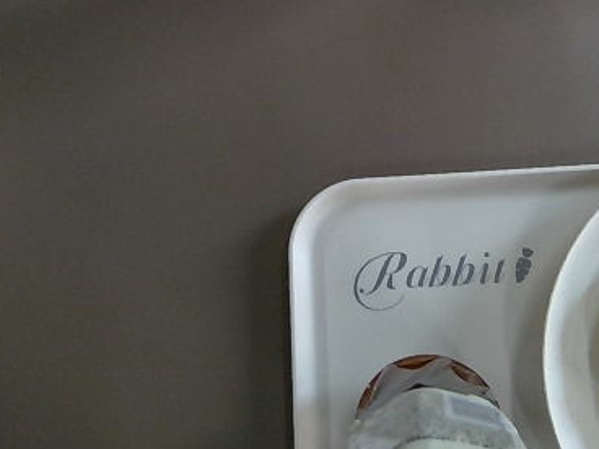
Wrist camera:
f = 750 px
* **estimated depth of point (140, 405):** 0.382 metres
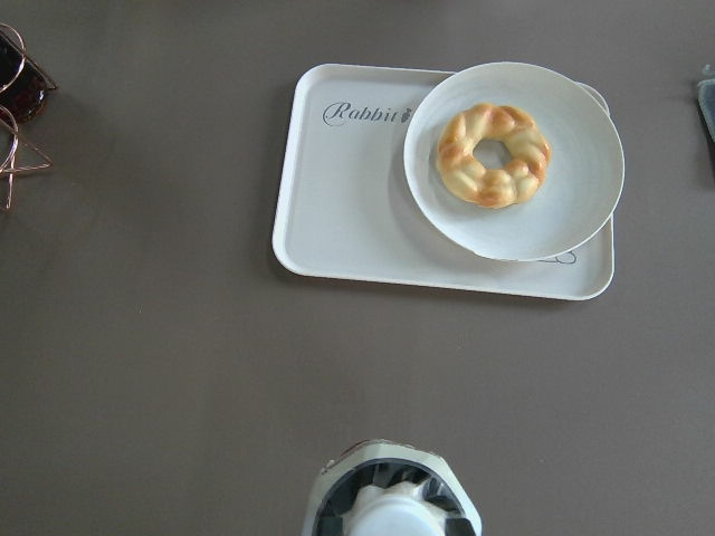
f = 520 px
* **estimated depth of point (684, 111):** 0.518 metres
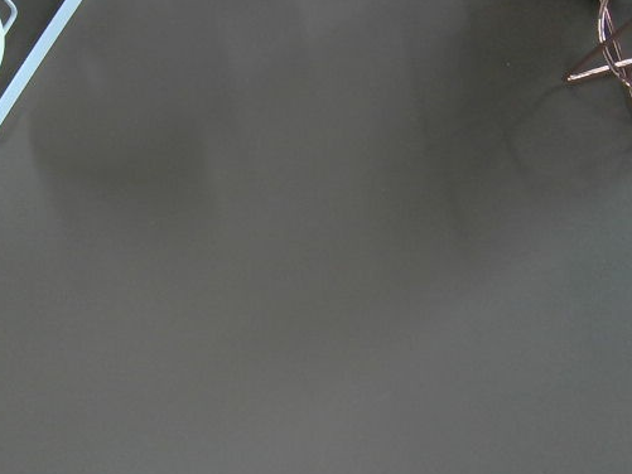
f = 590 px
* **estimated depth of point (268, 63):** 0.400 metres
